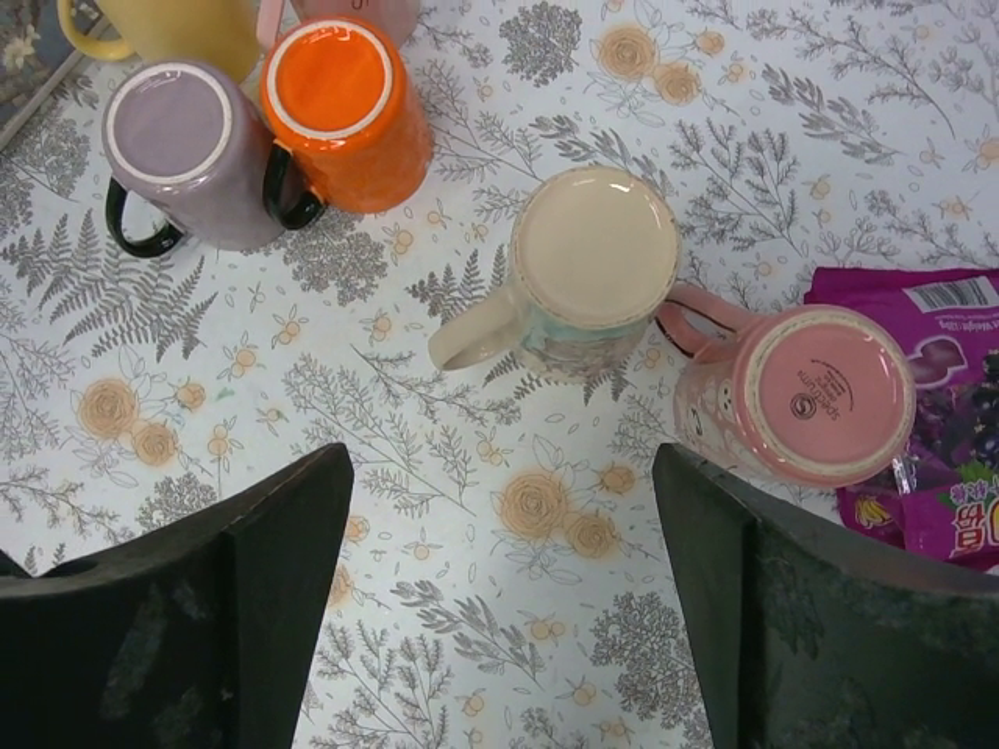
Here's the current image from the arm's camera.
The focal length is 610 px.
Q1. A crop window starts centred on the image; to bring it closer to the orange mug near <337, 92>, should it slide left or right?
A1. left

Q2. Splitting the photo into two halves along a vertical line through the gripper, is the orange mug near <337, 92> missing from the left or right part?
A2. right

